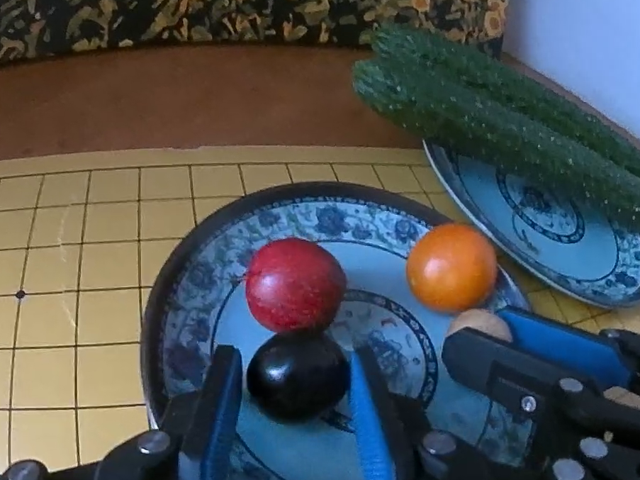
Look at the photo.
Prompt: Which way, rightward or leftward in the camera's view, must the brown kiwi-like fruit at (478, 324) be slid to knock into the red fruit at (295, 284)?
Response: leftward

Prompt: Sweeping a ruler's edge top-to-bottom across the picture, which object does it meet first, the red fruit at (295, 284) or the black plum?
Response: the red fruit

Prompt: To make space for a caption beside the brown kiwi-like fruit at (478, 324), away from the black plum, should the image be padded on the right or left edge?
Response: right

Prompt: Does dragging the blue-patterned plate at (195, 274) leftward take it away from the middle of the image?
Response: yes

